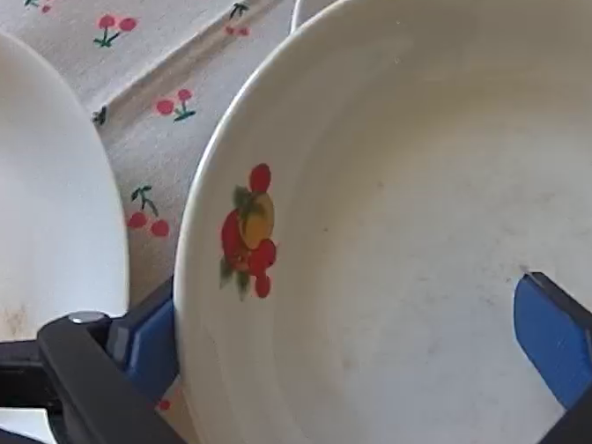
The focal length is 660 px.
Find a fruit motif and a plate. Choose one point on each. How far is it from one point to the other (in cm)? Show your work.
Fruit motif: pixel (247, 233), depth ≈ 13.9 cm
Plate: pixel (462, 129), depth ≈ 16.9 cm
Offset across the image ≈ 5.5 cm
Depth offset = 16.9 - 13.9 = 3.0 cm
Distance = √(offset across the image² + depth offset²) = √(5.5² + 3.0²) = 6.3 cm
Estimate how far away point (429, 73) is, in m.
0.162
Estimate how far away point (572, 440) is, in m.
0.065
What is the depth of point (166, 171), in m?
0.220
